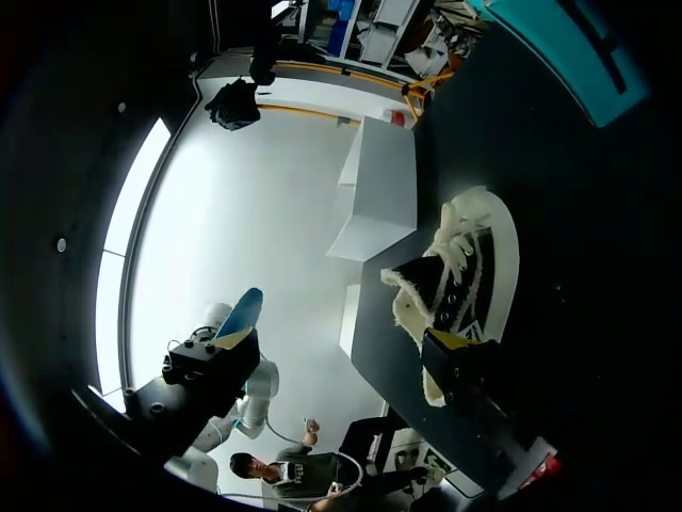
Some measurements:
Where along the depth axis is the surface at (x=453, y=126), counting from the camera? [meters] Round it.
About 0.33 meters from the camera.
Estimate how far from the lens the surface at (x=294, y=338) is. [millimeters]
Depth: 1532 millimeters.
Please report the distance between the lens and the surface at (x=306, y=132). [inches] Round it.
70 inches or so.
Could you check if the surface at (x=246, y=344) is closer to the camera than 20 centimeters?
yes
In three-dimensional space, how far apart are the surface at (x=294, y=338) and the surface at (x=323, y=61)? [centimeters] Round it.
Around 242 centimeters.
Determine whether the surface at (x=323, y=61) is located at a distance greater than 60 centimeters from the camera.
yes
